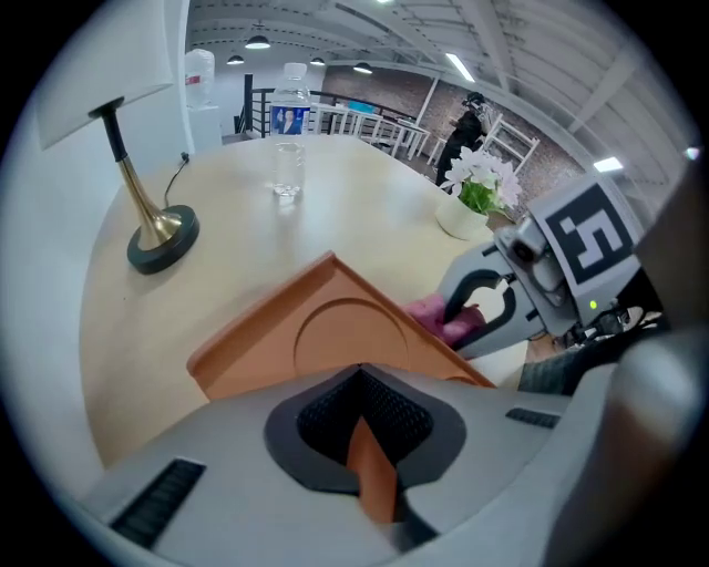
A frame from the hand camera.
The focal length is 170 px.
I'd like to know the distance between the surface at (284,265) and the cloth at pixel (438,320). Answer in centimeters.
The distance is about 19.5 cm.
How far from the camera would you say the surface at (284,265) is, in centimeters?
The camera is 21.4 cm from the surface at (284,265).
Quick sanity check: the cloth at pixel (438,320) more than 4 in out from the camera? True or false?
true
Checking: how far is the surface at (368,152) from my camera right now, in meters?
Its depth is about 0.590 m.
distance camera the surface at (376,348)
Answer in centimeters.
It's roughly 11.3 cm from the lens.
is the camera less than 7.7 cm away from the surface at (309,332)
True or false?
false
